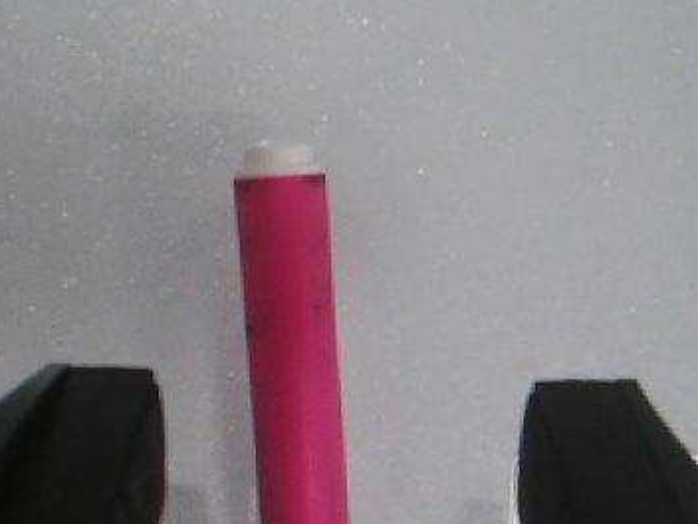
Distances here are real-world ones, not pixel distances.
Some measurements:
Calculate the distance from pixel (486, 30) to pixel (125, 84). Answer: About 67 millimetres.
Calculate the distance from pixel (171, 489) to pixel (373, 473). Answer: About 37 millimetres.
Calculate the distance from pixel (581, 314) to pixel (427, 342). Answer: About 30 millimetres.
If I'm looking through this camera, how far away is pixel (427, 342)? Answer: About 182 millimetres.
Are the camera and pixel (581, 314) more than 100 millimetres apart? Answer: Yes.
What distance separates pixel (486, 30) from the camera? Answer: About 179 millimetres.
